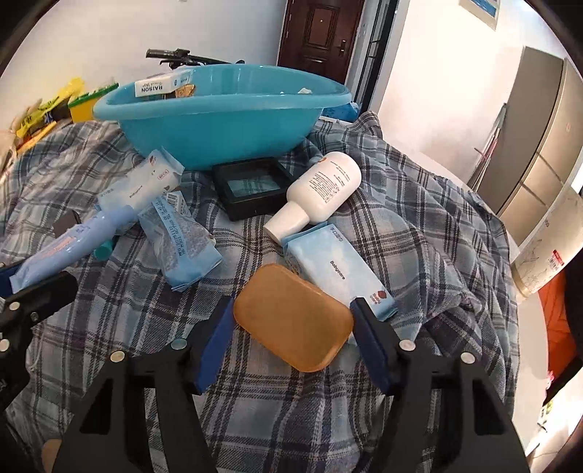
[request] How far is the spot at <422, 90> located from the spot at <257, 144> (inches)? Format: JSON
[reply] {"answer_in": 58.4}
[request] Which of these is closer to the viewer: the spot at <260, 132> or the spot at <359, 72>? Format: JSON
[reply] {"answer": "spot at <260, 132>"}
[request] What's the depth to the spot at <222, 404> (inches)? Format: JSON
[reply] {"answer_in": 3.8}
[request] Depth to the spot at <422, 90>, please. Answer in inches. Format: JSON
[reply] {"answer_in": 39.4}
